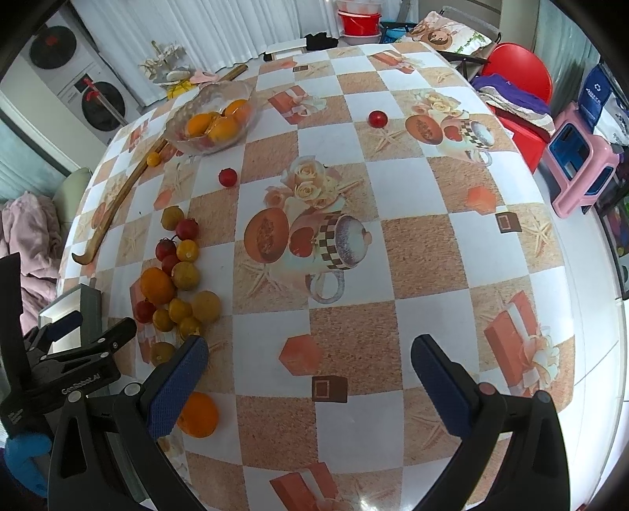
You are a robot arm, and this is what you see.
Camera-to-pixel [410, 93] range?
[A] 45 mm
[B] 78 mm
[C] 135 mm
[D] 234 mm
D

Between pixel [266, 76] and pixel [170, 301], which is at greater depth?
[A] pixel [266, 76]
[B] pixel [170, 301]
A

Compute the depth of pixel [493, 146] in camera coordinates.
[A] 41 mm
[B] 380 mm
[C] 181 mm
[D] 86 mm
C

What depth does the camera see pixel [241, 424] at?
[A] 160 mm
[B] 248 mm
A

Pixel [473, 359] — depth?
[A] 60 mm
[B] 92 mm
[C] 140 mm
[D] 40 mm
C

